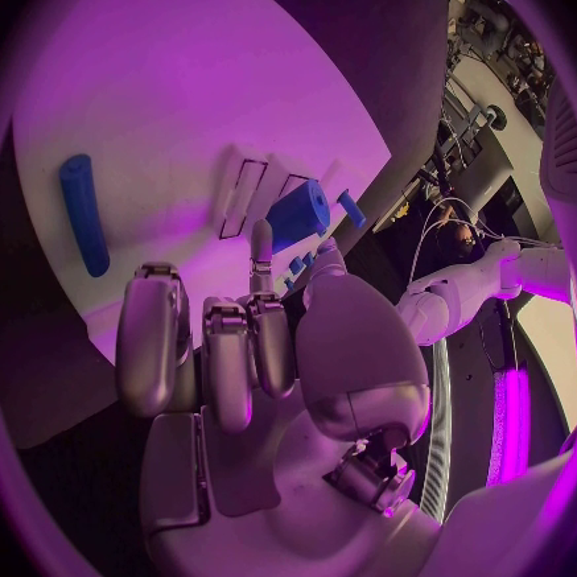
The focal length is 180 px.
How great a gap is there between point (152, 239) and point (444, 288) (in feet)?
1.421

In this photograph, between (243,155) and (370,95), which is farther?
(370,95)

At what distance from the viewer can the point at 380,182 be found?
319mm

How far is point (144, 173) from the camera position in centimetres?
6.3

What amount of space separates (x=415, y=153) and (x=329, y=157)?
1.204ft

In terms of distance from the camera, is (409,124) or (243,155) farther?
(409,124)

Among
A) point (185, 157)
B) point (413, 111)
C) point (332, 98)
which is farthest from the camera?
point (413, 111)

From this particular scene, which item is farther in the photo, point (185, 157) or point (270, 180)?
point (270, 180)

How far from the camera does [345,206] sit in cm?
21.8

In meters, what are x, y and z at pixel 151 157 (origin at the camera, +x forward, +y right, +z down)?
(0.060, -0.065, -0.049)

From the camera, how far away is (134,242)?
0.275 feet

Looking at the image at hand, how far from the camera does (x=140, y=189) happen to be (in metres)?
0.067

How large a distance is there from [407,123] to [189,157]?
0.301 meters

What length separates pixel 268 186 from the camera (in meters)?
0.112

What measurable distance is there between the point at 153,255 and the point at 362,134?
21.1 centimetres

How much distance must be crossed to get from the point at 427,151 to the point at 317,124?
0.535 meters

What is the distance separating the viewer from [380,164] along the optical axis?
0.241 metres

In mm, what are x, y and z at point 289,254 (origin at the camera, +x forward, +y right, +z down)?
(265, 2, -41)

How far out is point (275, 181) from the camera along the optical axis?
0.362 ft

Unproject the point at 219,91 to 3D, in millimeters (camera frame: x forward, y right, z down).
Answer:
(59, -32, -72)

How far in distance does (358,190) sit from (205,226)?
0.243 metres

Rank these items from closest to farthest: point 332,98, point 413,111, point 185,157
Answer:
point 185,157
point 332,98
point 413,111

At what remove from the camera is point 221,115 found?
0.225ft
